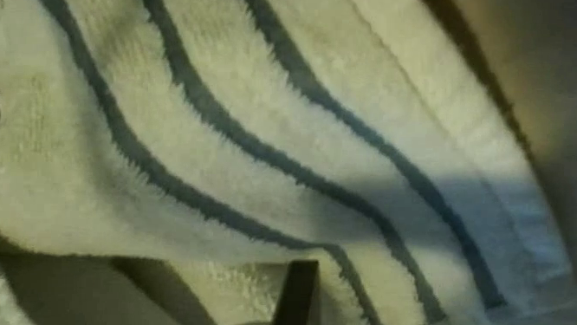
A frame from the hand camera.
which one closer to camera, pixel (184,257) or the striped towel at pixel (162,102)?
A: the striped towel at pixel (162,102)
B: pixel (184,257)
A

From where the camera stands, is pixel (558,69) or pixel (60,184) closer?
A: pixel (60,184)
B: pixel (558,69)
B

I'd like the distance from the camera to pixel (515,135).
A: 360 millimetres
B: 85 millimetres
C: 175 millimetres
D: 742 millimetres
C

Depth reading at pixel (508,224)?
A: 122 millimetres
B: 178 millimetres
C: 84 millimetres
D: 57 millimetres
B

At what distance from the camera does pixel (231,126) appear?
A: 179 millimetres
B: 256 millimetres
A

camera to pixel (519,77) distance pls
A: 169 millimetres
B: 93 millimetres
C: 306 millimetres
A

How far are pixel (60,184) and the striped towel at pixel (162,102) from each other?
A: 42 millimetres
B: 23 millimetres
A

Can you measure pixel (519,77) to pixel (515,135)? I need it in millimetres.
17 millimetres.

